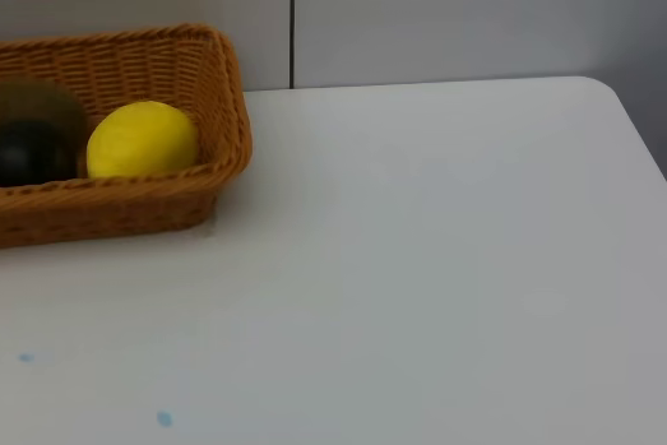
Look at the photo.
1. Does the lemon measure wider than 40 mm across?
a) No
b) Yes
b
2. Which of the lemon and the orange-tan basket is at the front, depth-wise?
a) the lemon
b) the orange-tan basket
a
